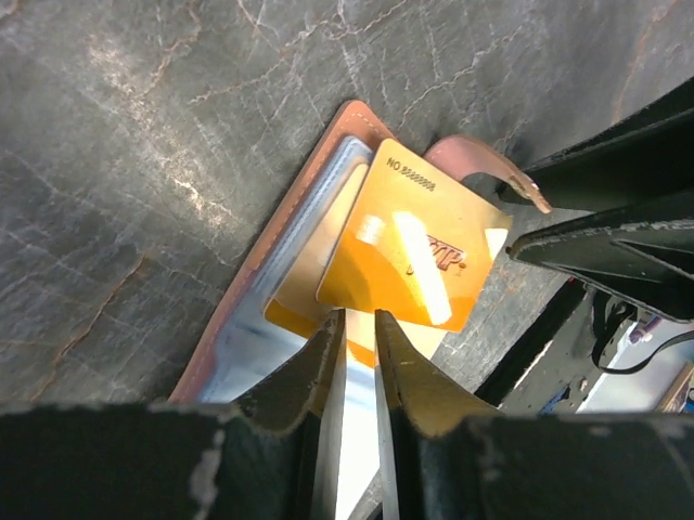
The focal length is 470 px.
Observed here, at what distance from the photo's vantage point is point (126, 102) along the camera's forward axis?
0.102m

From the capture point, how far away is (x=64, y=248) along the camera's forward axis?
4.08 inches

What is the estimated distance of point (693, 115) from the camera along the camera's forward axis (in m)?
0.161

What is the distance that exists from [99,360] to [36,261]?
1.14 inches

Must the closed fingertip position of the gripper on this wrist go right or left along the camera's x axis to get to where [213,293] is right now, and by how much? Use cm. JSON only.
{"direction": "left", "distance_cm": 4.1}

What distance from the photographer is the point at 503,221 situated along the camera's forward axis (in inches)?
7.37

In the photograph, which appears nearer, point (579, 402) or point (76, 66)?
point (76, 66)

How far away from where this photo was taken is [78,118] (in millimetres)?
98

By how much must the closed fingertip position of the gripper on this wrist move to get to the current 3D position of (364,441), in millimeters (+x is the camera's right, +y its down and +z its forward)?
(3, 51, 32)

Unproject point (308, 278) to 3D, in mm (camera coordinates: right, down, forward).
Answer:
(-11, 6, 140)

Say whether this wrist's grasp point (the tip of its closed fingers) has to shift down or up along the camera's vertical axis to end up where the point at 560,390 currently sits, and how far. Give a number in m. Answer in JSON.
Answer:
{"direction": "down", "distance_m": 0.075}

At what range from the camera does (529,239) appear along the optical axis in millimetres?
175

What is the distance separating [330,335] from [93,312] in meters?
0.056

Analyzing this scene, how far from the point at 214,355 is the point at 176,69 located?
73 millimetres

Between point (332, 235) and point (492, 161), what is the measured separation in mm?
62

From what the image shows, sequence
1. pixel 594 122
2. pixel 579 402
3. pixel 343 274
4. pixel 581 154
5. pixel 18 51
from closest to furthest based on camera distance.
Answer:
pixel 18 51 → pixel 343 274 → pixel 581 154 → pixel 594 122 → pixel 579 402

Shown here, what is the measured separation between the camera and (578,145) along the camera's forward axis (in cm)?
18.1

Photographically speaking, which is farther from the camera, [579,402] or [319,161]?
[579,402]

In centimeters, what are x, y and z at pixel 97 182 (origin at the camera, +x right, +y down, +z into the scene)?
(-5.4, -1.7, 10.4)

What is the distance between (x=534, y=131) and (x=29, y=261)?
193mm

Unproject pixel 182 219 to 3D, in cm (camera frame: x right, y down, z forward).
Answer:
(-4.1, -1.0, 11.8)

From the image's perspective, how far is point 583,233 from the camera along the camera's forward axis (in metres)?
0.165

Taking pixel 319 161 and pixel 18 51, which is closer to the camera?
pixel 18 51

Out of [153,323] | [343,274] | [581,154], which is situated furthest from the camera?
[581,154]

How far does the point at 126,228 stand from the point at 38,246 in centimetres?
1.7

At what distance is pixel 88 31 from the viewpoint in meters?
0.094

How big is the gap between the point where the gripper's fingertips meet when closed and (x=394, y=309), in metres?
0.020
